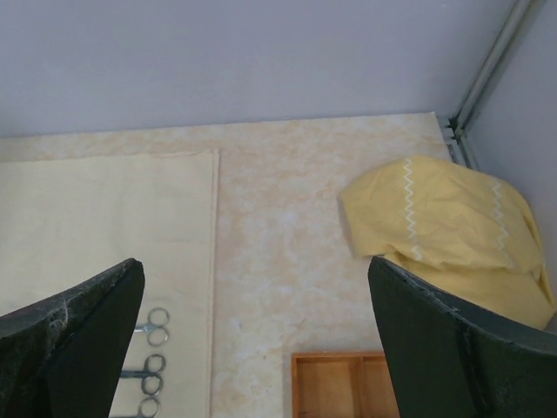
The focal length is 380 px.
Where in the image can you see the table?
(279, 218)

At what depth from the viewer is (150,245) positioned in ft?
2.005

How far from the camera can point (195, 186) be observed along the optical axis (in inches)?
26.34

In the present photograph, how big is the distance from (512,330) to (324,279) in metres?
0.504

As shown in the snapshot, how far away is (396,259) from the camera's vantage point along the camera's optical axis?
0.549 meters

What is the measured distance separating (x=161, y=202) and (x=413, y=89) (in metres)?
0.502

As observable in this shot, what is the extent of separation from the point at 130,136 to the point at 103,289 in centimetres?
70.0

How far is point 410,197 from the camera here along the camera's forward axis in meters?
0.578

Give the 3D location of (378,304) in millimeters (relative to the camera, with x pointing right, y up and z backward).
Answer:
(36, -35, -138)

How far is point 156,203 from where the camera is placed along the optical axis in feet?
2.146

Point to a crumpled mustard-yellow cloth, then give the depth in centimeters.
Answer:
(445, 226), 54.1 centimeters

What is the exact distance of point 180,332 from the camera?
539mm

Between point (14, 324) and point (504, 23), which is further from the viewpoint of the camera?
point (504, 23)

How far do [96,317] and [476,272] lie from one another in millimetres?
566

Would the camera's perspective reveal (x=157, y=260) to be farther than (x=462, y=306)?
Yes

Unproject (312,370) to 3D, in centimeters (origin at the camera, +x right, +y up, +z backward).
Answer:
(4.6, -21.8, -50.7)

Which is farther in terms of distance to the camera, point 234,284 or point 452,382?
point 234,284

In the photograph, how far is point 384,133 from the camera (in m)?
0.724

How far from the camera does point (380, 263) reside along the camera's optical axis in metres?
0.137
